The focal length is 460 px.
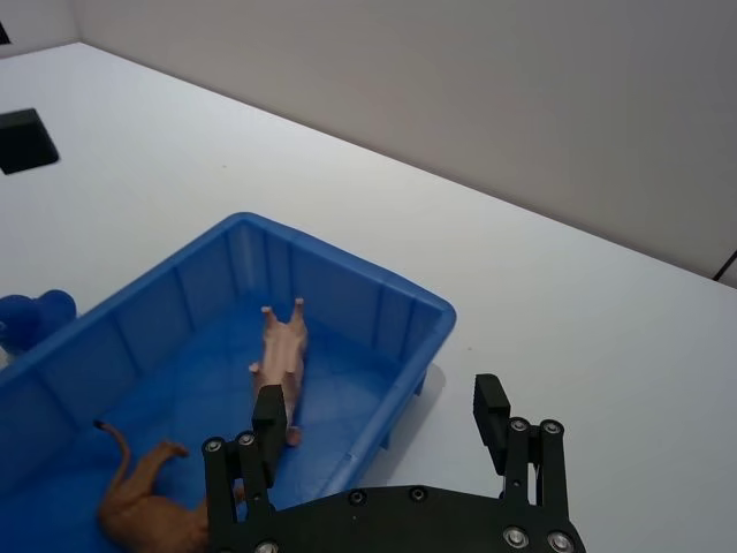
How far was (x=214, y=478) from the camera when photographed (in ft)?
0.44

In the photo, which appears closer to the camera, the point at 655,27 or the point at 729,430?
the point at 729,430

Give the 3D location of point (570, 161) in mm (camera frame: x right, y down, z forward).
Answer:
(205, -115, 450)

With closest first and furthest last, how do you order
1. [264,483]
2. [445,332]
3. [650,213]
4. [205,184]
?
1. [264,483]
2. [445,332]
3. [650,213]
4. [205,184]

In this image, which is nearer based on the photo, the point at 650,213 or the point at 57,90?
the point at 650,213

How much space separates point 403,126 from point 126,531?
0.46 meters

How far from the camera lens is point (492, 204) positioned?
0.50 meters

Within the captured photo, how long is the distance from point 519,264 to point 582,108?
0.509ft

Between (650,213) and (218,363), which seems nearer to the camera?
(218,363)

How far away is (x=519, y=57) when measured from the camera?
42.4 centimetres

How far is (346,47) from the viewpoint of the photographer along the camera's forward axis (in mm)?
516

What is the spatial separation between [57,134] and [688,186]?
0.68 meters

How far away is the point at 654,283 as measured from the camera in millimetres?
420

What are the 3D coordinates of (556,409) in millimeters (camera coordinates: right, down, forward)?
(134, 93, 316)

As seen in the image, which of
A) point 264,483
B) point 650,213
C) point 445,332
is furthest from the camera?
point 650,213

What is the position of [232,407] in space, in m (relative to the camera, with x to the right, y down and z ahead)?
(-0.086, 0.085, 0.294)

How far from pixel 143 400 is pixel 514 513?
0.26 m

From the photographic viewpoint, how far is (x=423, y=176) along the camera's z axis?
0.53 m

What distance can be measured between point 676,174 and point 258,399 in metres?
0.42

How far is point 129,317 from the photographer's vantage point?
10.63 inches

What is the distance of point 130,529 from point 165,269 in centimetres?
14.4

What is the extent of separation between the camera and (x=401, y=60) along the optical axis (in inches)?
19.23

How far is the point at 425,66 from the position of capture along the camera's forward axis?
47.7 cm
